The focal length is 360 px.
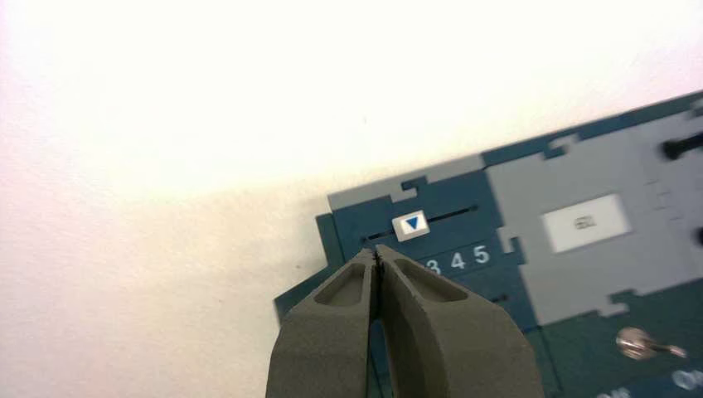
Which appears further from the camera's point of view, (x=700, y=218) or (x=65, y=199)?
(x=65, y=199)

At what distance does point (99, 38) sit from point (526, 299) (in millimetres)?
422

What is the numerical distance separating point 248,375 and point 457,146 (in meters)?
0.26

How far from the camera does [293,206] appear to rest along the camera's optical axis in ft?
1.02

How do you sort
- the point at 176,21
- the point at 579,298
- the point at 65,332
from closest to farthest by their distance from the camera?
the point at 579,298, the point at 65,332, the point at 176,21

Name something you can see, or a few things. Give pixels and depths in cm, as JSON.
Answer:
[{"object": "top slider", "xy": [411, 225], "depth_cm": 21.7}]

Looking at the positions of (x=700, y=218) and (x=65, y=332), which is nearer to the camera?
(x=700, y=218)

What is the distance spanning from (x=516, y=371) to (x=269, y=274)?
25.7 centimetres

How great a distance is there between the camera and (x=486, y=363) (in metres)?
0.07

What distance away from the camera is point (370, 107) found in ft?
1.06

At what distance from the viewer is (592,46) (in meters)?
0.33

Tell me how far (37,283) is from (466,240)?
0.35 meters

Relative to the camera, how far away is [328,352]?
0.232ft

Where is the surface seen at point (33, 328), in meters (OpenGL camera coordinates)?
(-0.265, -0.106, -0.298)

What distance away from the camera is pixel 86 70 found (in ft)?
1.09

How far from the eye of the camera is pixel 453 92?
1.070 ft

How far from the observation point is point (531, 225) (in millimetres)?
220

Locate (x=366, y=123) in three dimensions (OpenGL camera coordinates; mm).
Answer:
(14, 71, -323)
